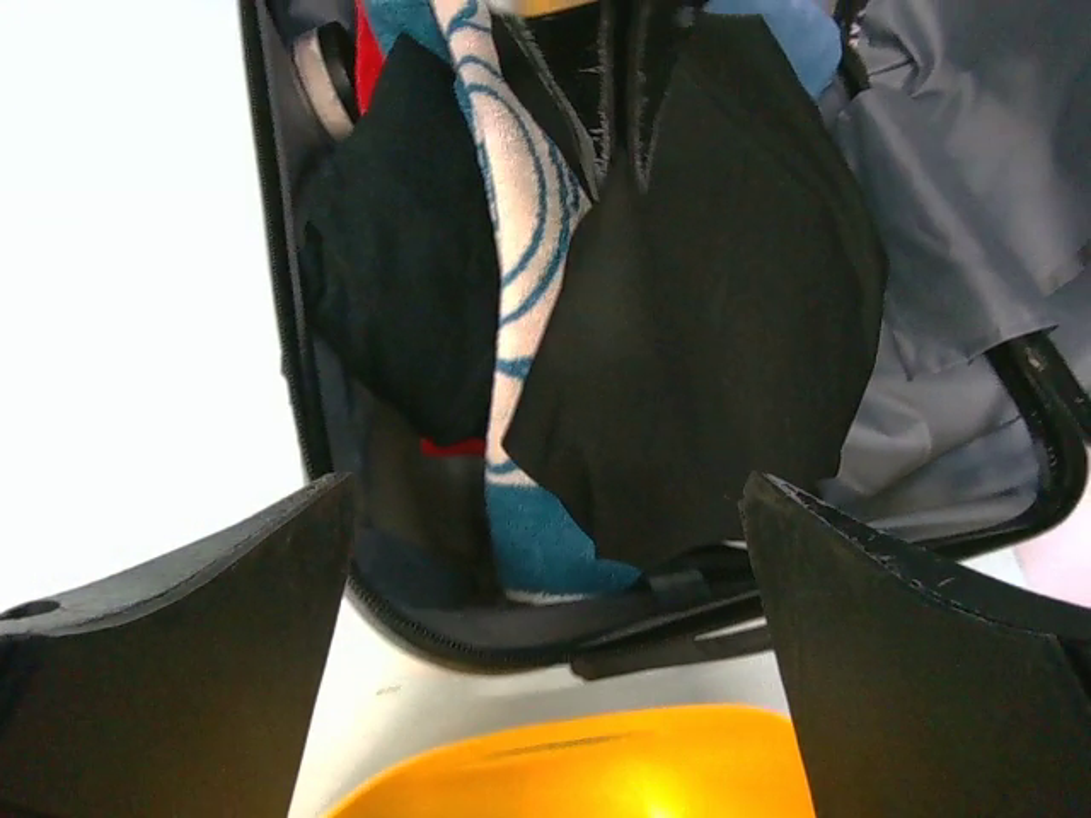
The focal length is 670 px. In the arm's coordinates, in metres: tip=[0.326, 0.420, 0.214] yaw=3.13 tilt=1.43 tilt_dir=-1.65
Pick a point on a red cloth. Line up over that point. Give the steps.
Red cloth: at (369, 58)
Spot straight below the gripper: (431, 598)
Offset right in the picture ~ -0.058 m
Offset up in the picture ~ 0.243 m
Picture right, in the arm's axes = (cos(yaw), sin(yaw)) = (cos(3.13), sin(3.13)) = (-1.000, 0.012)
Picture up, in the arm's axes = (-sin(yaw), cos(yaw)) = (-0.012, -1.000)
Move = offset right * picture right + offset up * picture up = -0.058 * (-1.000, 0.012) + 0.243 * (-0.012, -1.000) = (0.055, -0.244) m
New position = tip + move = (0.326, 0.420) + (0.055, -0.244) = (0.381, 0.176) m
Length of the move = sqrt(0.055**2 + (-0.244)**2) = 0.250 m
Lined up before moving (within 0.02 m)? 0.250 >= 0.02, so no
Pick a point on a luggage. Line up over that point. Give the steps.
Luggage: at (421, 583)
Spot straight below the gripper: (431, 598)
Offset right in the picture ~ -0.003 m
Offset up in the picture ~ 0.006 m
Picture right, in the arm's axes = (cos(yaw), sin(yaw)) = (cos(3.13), sin(3.13)) = (-1.000, 0.012)
Picture up, in the arm's axes = (-sin(yaw), cos(yaw)) = (-0.012, -1.000)
Move = offset right * picture right + offset up * picture up = -0.003 * (-1.000, 0.012) + 0.006 * (-0.012, -1.000) = (0.003, -0.006) m
New position = tip + move = (0.326, 0.420) + (0.003, -0.006) = (0.329, 0.414) m
Length of the move = sqrt(0.003**2 + (-0.006)**2) = 0.007 m
Lined up before moving (within 0.02 m)? 0.007 < 0.02, so yes
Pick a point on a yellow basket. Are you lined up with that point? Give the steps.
Yellow basket: at (713, 759)
Spot straight below the gripper: (431, 598)
Offset right in the picture ~ 0.131 m
Offset up in the picture ~ -0.047 m
Picture right, in the arm's axes = (cos(yaw), sin(yaw)) = (cos(3.13), sin(3.13)) = (-1.000, 0.012)
Picture up, in the arm's axes = (-sin(yaw), cos(yaw)) = (-0.012, -1.000)
Move = offset right * picture right + offset up * picture up = 0.131 * (-1.000, 0.012) + (-0.047) * (-0.012, -1.000) = (-0.130, 0.049) m
New position = tip + move = (0.326, 0.420) + (-0.130, 0.049) = (0.196, 0.469) m
Length of the move = sqrt((-0.130)**2 + 0.049**2) = 0.139 m
Lined up (within 0.02 m)? 0.139 >= 0.02, so no
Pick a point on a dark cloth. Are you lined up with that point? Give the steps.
Dark cloth: at (399, 271)
Spot straight below the gripper: (431, 598)
Offset right in the picture ~ -0.030 m
Offset up in the picture ~ 0.112 m
Picture right, in the arm's axes = (cos(yaw), sin(yaw)) = (cos(3.13), sin(3.13)) = (-1.000, 0.012)
Picture up, in the arm's axes = (-sin(yaw), cos(yaw)) = (-0.012, -1.000)
Move = offset right * picture right + offset up * picture up = -0.030 * (-1.000, 0.012) + 0.112 * (-0.012, -1.000) = (0.029, -0.112) m
New position = tip + move = (0.326, 0.420) + (0.029, -0.112) = (0.355, 0.308) m
Length of the move = sqrt(0.029**2 + (-0.112)**2) = 0.116 m
Lined up (within 0.02 m)? 0.116 >= 0.02, so no
